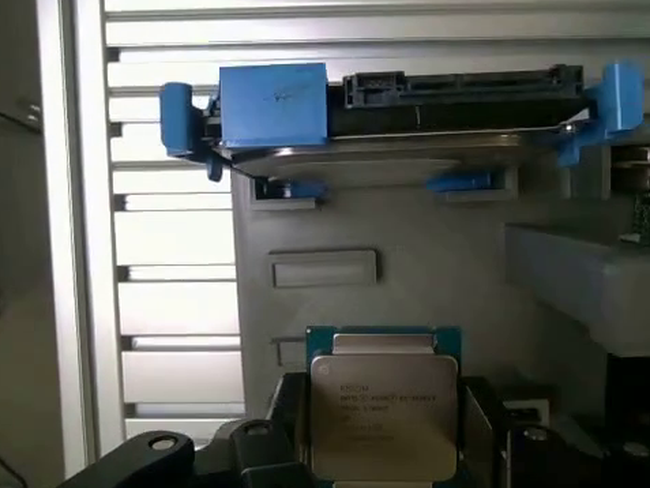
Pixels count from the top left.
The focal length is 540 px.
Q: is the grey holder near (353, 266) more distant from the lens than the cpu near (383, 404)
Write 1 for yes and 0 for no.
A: 1
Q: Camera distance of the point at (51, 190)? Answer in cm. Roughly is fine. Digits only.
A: 30
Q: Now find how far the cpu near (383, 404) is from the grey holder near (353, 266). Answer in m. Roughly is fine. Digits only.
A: 0.15
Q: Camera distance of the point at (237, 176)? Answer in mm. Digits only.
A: 286
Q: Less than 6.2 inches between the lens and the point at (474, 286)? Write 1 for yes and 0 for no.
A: 0
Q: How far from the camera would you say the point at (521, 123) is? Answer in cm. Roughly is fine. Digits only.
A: 13
